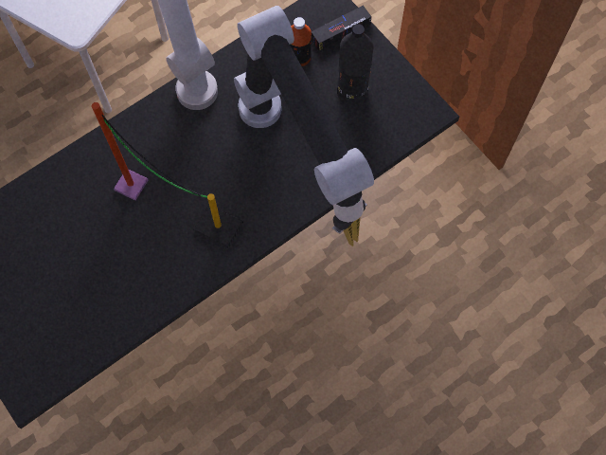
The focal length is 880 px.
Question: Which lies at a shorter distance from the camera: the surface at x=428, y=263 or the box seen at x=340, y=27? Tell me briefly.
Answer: The nearer one is the box seen at x=340, y=27.

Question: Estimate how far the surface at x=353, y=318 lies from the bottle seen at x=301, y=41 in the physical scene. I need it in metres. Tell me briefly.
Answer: About 1.07 m, straight-line.

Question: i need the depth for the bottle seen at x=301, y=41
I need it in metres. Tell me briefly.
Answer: 2.42 m.

